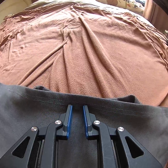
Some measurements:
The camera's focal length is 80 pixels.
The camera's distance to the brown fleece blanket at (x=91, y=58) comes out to 17.6 cm.
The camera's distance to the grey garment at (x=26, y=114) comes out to 11.6 cm.
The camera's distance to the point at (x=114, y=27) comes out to 24.6 cm.
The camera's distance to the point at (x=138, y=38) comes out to 21.7 cm.
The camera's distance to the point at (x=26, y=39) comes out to 22.7 cm.
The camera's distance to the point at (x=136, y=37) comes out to 21.9 cm.
